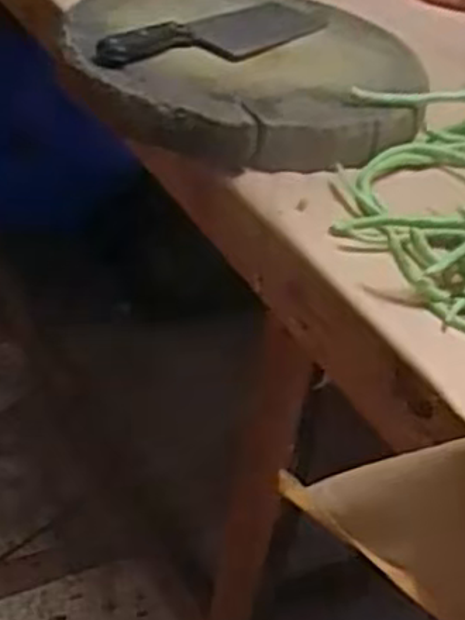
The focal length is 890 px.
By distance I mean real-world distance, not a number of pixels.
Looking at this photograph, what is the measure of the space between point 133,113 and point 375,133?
0.712 ft

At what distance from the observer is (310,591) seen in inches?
47.33

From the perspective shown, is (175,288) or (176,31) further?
(175,288)

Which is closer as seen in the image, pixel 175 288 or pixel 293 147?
pixel 293 147

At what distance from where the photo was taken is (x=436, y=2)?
4.164ft

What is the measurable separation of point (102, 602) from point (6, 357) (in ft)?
1.769

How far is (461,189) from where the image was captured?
839 millimetres

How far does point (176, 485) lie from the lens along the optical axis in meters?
1.333

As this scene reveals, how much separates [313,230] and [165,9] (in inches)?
13.31

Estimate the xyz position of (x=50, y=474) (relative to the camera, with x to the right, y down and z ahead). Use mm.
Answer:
(-286, 257, 1361)

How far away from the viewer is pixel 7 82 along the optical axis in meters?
1.530

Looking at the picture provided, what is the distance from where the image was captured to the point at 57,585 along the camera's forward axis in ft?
4.009

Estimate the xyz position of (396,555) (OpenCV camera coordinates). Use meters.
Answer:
(0.103, 0.155, 0.548)

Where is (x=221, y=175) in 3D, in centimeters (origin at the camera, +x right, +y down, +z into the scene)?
(-1.0, -11.8, 80.5)

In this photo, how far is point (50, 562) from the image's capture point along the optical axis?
1.247 m

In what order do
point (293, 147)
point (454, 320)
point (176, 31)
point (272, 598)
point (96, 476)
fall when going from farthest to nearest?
1. point (96, 476)
2. point (272, 598)
3. point (176, 31)
4. point (293, 147)
5. point (454, 320)

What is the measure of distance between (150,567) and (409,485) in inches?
30.72

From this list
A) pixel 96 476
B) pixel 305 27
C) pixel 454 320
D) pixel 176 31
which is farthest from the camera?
pixel 96 476

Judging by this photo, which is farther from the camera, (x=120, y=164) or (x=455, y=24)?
(x=120, y=164)

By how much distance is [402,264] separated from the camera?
0.687 meters

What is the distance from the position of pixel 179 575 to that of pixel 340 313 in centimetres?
67.4

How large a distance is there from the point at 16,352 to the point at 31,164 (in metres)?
0.339

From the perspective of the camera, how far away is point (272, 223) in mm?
741
